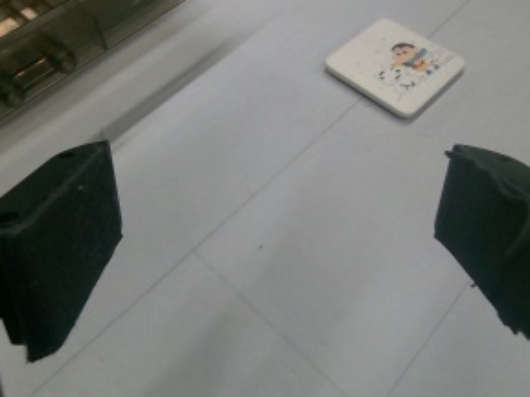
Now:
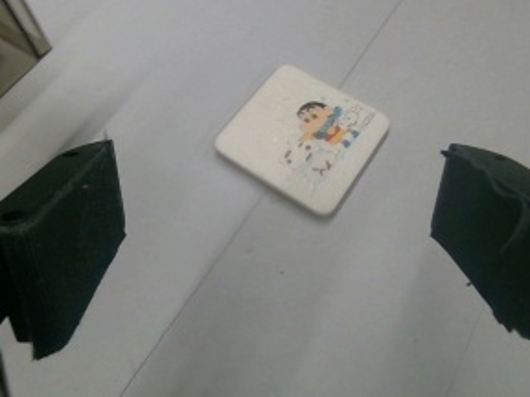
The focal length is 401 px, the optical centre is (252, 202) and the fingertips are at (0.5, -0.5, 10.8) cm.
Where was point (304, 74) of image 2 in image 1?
[399, 25]
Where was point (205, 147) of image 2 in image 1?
[317, 63]
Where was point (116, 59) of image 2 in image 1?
[253, 4]
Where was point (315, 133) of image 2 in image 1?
[404, 62]
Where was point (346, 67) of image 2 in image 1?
[434, 25]
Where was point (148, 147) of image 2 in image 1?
[272, 60]
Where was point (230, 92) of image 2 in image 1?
[339, 32]
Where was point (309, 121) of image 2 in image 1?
[400, 54]
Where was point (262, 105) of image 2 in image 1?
[364, 41]
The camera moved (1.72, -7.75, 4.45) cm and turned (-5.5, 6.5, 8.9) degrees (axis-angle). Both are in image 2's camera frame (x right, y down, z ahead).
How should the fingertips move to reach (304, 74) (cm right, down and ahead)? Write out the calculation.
Same point in image 1: (399, 25)
Lens distortion: small
Corrected for the turn = (399, 25) rotated by (5.5, -6.5, -8.9) degrees = (323, -35)
Disparity in y = -35 − 74 = -109 px
Pixels from centre = -35 − 202 = -237 px
Depth = (focal length × move down − pixels from centre × move ahead) ÷ disparity = (401 × (-7.75) − (-237) × 4.45) ÷ (-109) = (-3107.75 − (-1054.65)) ÷ (-109) = -2053.1 ÷ (-109) = 18.8 cm
Right of the camera = (x − centre x) × depth ÷ focal length = (304 − 252) × 18.8 ÷ 401 = 2.4 cm
Down from the camera = (y − centre y) × depth ÷ focal length = (74 − 202) × 18.8 ÷ 401 = -6.0 cm
From the fingertips = (right, down, depth) − fingertips = (2.4, -6.0, 18.8) − (0.5, -0.5, 10.8) = (1.9, -5.5, 8.0) cm
Would the fingertips close on that exact spot? no
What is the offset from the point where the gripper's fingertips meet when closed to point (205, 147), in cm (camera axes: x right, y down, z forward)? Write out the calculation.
Same point in image 1: (317, 63)
Lens distortion: small
Corrected for the turn = (317, 63) rotated by (5.5, -6.5, -8.9) degrees = (247, 15)
Disparity in y = 15 − 147 = -132 px
Pixels from centre = 15 − 202 = -187 px
Depth = (focal length × move down − pixels from centre × move ahead) ÷ disparity = (401 × (-7.75) − (-187) × 4.45) ÷ (-132) = (-3107.75 − (-832.15)) ÷ (-132) = -2275.6 ÷ (-132) = 17.2 cm
Right of the camera = (x − centre x) × depth ÷ focal length = (205 − 252) × 17.2 ÷ 401 = -2.0 cm
Down from the camera = (y − centre y) × depth ÷ focal length = (147 − 202) × 17.2 ÷ 401 = -2.4 cm
From the fingertips = (right, down, depth) − fingertips = (-2.0, -2.4, 17.2) − (0.5, -0.5, 10.8) = (-2.5, -1.9, 6.4) cm
Would the fingertips close on that exact spot? no
